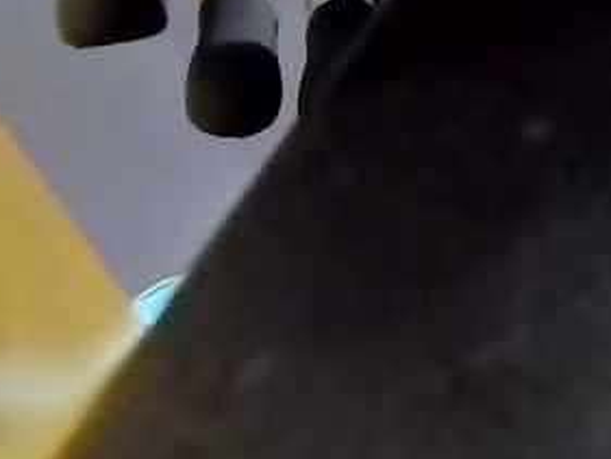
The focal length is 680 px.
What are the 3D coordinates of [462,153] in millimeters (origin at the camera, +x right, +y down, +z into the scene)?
(13, -6, 56)

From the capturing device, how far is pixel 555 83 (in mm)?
60

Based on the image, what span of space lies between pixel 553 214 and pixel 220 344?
2.7cm

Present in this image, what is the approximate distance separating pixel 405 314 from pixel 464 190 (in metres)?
0.011

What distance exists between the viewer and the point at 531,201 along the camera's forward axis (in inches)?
2.06

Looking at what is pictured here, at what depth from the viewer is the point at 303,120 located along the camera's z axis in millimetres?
68

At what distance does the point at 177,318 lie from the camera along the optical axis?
0.058 m

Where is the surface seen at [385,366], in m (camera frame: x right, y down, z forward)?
(0.006, 0.009, 0.049)

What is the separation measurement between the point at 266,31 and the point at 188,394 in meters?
0.092

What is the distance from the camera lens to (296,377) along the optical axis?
51mm

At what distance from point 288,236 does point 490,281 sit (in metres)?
0.017

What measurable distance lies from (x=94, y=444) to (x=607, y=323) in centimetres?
3.7

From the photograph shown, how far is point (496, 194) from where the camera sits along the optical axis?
2.10 inches

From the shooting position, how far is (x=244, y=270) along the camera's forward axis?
58mm

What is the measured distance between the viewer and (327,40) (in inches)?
4.77

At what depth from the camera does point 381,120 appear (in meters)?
0.062

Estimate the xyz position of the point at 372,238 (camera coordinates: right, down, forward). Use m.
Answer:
(0.005, 0.001, 0.055)

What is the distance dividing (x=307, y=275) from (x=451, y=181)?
1.4cm
